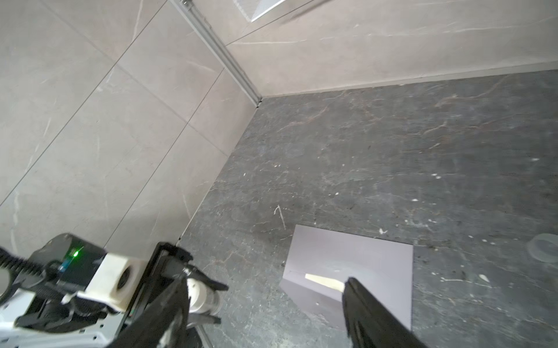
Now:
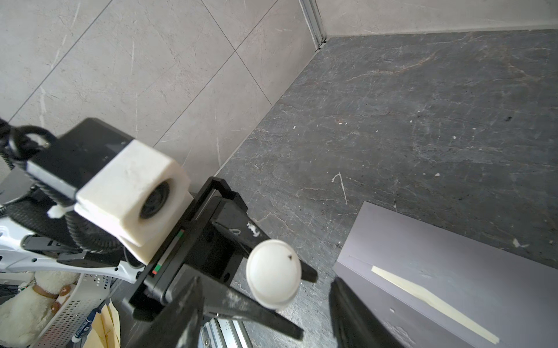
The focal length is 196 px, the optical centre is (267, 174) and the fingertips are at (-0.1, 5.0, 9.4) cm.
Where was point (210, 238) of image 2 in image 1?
[163, 283]
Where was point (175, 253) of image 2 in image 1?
[142, 299]
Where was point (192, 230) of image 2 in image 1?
[150, 282]
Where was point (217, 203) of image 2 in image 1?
[163, 261]
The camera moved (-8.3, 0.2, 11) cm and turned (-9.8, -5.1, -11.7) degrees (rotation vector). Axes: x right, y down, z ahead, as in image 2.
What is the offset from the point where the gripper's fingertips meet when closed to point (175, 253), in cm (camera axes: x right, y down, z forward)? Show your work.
Same point in image 1: (142, 299)
Lens distortion: small, but non-square pixels can throw off triangulation
Depth by eye ≈ 13.6 cm
Right of the camera ≈ -6.3 cm
Down from the camera ≈ 5.2 cm
Offset = (right, down, depth) − fingertips = (-6.3, 5.2, 13.6) − (-0.1, 5.0, 9.4) = (-6.2, 0.2, 4.2) cm
Is that point where the fingertips would close? no
